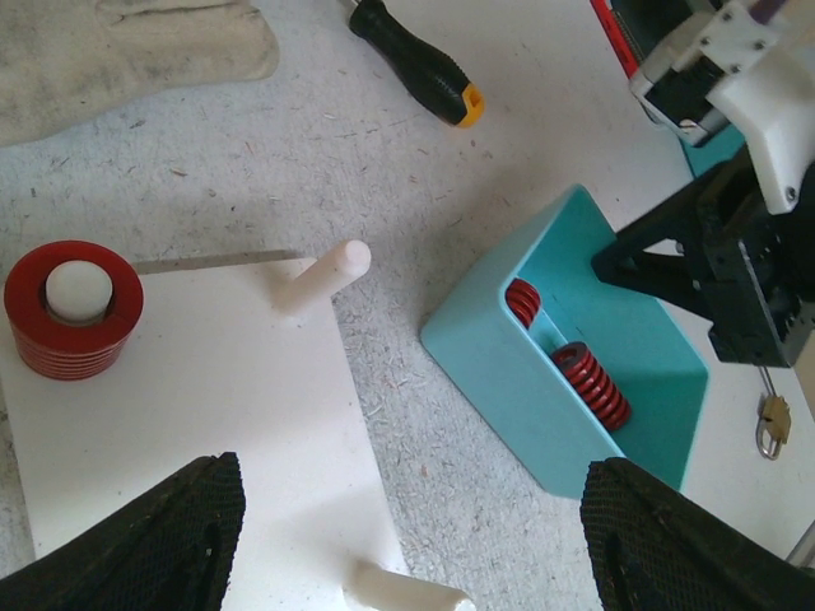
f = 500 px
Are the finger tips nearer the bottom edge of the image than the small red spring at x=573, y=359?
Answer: yes
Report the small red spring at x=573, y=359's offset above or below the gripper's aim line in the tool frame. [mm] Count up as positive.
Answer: -78
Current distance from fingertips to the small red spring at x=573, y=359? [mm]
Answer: 212
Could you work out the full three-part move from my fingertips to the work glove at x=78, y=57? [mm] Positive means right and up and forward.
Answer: (-126, 78, 130)
